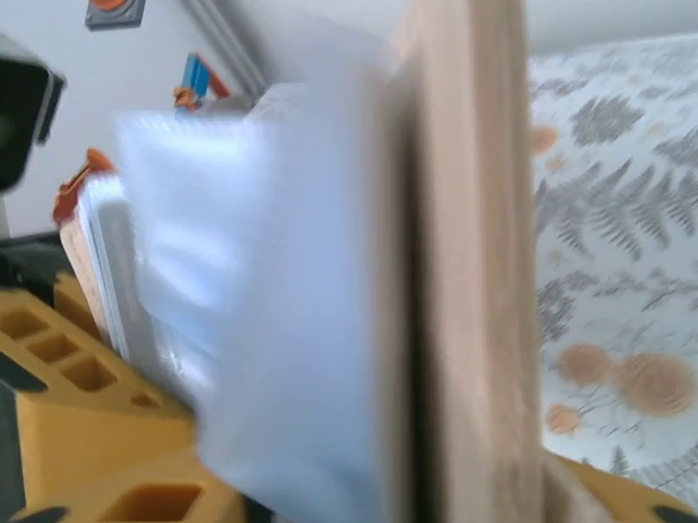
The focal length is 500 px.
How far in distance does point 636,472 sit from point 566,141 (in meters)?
0.285

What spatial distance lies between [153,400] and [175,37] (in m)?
0.796

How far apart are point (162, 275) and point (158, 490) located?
4.9 centimetres

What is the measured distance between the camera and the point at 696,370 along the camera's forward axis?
11.25 inches

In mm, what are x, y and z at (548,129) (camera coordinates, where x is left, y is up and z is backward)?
(-185, 123, -465)

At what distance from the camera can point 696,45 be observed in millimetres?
442

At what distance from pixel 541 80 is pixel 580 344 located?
305mm

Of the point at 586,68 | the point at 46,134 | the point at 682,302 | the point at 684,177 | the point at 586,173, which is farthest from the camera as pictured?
the point at 586,68

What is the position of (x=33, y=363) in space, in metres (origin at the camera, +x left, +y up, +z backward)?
(0.073, -0.024, -0.116)

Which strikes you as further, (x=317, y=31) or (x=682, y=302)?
(x=317, y=31)

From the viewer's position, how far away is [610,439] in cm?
28.5

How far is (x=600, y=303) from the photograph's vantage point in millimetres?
338

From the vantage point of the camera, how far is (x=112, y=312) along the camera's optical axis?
0.412 ft

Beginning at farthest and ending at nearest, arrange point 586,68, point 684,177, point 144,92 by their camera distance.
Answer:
point 144,92
point 586,68
point 684,177

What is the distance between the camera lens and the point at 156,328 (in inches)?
4.94

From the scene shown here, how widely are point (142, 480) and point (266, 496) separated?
18mm

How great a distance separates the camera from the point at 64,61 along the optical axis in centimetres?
67.5

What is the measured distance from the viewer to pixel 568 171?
1.385ft

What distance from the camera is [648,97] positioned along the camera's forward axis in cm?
43.1

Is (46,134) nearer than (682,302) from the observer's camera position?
Yes

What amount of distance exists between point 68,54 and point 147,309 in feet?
2.317

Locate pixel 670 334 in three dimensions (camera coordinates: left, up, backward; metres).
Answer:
(-0.199, -0.045, -0.305)
